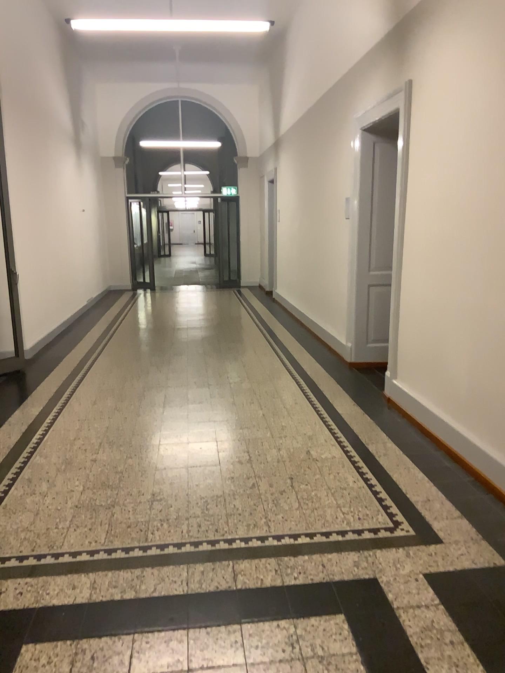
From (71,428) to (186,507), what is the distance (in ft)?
4.94

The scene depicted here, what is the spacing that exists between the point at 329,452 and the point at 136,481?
1.24 m

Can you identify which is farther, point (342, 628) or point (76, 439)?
point (76, 439)

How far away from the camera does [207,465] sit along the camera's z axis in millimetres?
3475

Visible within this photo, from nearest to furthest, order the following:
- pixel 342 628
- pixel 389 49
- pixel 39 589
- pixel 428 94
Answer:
pixel 342 628 < pixel 39 589 < pixel 428 94 < pixel 389 49

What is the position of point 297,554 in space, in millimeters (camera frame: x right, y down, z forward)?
(208, 1025, 2535)

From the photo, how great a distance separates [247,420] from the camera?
13.9ft

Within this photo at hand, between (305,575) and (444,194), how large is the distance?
2.53 metres

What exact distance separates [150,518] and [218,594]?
71cm

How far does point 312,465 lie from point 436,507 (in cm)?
80

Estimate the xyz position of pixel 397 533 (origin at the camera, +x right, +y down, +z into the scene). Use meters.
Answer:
(0.70, 0.99, 2.69)

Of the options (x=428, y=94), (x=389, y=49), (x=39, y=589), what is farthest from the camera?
(x=389, y=49)

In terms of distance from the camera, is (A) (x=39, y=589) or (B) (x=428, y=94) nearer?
(A) (x=39, y=589)

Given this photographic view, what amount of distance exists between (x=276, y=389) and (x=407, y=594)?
9.10 ft

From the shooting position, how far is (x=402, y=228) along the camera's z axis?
4.39m

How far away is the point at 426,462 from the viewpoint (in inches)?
135

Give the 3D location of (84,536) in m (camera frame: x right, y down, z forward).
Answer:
(-0.81, 1.00, 2.69)

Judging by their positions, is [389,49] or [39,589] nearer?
[39,589]

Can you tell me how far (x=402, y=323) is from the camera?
4434 millimetres

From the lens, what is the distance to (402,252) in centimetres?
440

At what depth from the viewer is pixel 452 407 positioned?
11.8 ft

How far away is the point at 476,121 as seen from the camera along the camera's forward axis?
10.5 ft

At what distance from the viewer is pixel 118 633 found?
2.06 m
